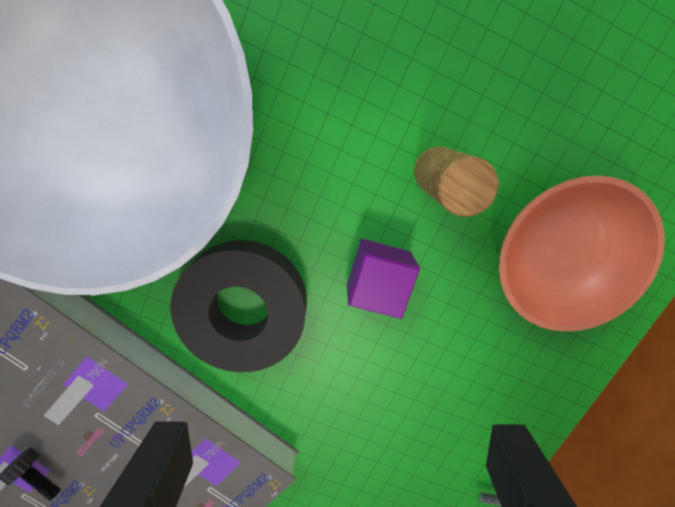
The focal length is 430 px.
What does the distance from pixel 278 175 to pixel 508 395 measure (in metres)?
0.195

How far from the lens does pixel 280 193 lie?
0.228 meters

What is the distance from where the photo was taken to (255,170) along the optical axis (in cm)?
22.4

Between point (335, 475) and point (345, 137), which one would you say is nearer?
point (345, 137)

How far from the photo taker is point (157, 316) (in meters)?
0.249

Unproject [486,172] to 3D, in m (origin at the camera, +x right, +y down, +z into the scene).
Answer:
(0.059, -0.032, 0.170)

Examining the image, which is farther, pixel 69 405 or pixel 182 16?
pixel 69 405

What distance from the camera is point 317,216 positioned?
232 millimetres

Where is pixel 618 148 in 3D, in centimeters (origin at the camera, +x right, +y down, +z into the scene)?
(14.6, -5.5, 22.3)

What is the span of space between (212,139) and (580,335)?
236 mm

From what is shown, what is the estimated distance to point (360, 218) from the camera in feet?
0.763

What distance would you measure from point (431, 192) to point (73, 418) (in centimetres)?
23.3

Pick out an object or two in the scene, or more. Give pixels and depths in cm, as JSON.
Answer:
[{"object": "bowl", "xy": [581, 252], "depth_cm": 23.6}, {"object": "bolt", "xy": [30, 474], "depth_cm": 24.0}, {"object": "book", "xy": [108, 406], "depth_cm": 24.1}, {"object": "block", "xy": [382, 279], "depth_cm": 21.2}, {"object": "cylinder", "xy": [457, 180], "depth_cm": 17.1}]

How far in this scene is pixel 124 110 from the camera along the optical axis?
210 mm

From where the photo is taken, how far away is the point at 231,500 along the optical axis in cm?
26.3

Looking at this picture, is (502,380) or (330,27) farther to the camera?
(502,380)

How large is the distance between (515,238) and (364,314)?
0.093 meters

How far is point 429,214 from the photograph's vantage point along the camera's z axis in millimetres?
232
